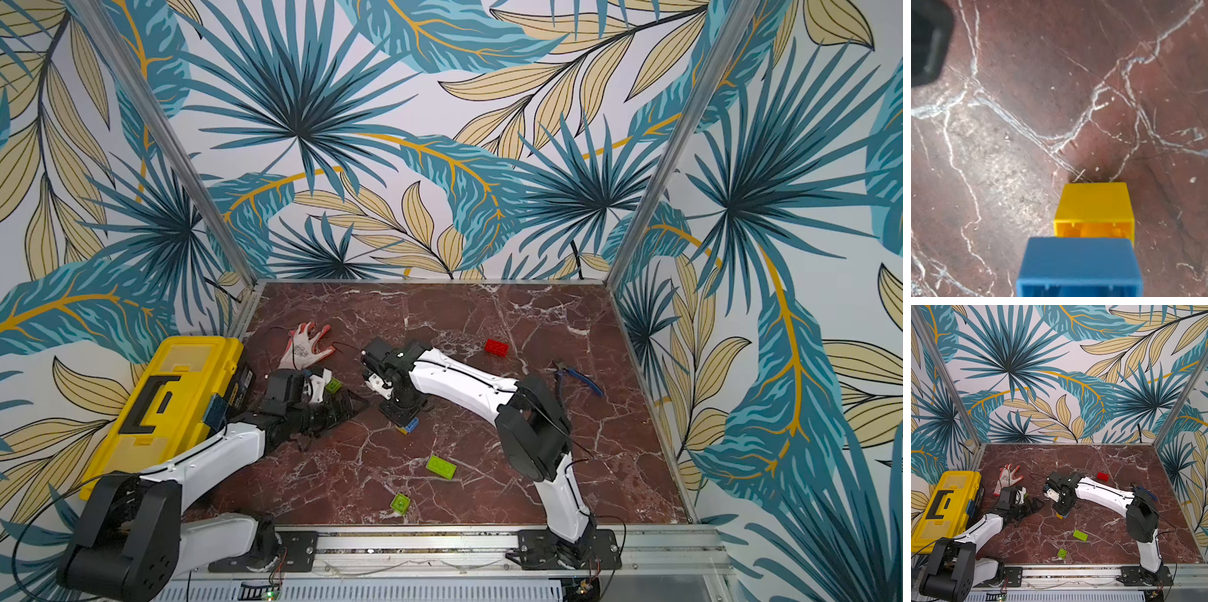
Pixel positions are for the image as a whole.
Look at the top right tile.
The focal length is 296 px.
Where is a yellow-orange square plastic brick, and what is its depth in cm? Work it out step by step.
Location: (1093, 200)
Edge pixels: (1057, 206), (1133, 214)
Apparent size = sqrt((1133 - 1057)^2 + (214 - 206)^2) = 76 px
Physical size ≈ 3.2 cm
Distance = focal length * physical size / apparent size = 296 * 3.2 / 76 = 12.5 cm
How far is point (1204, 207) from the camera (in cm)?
15.7
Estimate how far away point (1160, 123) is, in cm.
14.6
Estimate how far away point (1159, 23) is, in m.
0.133
